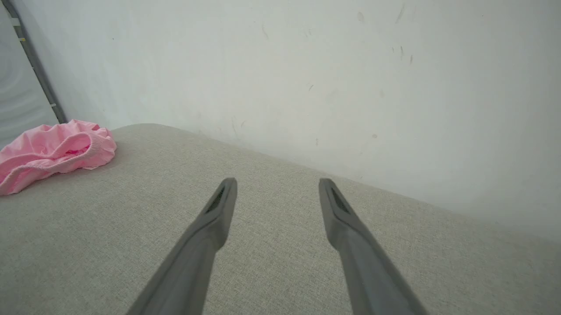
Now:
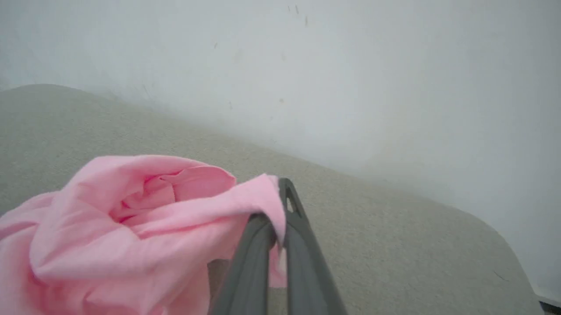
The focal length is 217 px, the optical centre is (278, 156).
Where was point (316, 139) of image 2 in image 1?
[412, 176]
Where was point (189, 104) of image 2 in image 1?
[274, 141]
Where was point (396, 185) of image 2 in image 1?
[512, 231]
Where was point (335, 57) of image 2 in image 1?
[443, 91]
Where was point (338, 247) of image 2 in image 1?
[497, 301]
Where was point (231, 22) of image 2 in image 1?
[330, 64]
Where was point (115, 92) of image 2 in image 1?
[204, 131]
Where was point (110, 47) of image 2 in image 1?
[208, 91]
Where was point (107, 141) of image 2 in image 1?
[220, 172]
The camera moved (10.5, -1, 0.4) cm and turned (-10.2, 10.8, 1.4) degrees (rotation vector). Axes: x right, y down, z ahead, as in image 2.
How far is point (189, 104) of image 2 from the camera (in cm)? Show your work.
In image 1: (274, 141)
Lens distortion: small
Corrected for the turn = (274, 141) rotated by (10.2, -10.8, -1.4) degrees = (231, 101)
Shift in x = 231 - 189 = 42 px
Pixels from centre = 231 - 278 = -47 px
Depth = (focal length * move right - pixels from centre * move ahead) / shift = (217 * 10.5 - (-47) * 0.4) / 42 = (2278.5 - (-18.8)) / 42 = 2297.3 / 42 = 54.7 cm
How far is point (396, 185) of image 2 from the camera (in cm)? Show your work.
In image 1: (512, 231)
Lens distortion: too large to triangulate
Estimated depth: about 48.7 cm
